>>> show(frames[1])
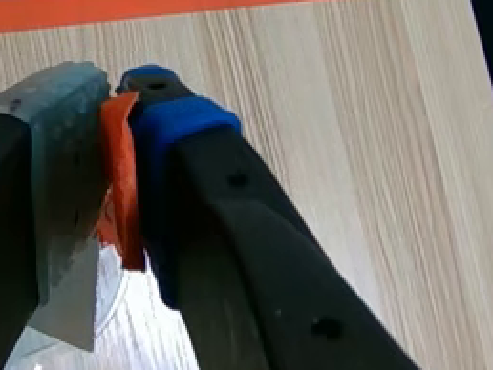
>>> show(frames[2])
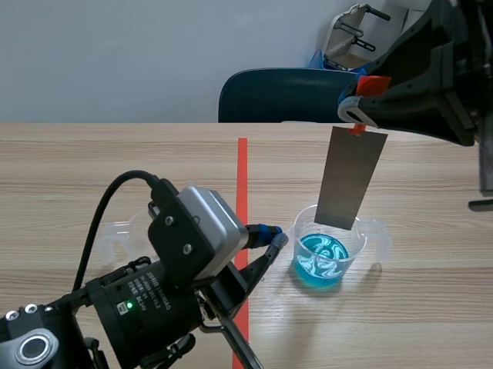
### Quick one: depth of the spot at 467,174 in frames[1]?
Its depth is about 564 mm.

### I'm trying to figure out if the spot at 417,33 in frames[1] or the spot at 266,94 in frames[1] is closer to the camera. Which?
The spot at 266,94 in frames[1] is in front.

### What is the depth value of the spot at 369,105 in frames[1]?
About 519 mm from the camera.

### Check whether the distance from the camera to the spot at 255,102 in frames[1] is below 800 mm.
Yes

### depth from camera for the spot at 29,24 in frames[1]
It's 392 mm away.

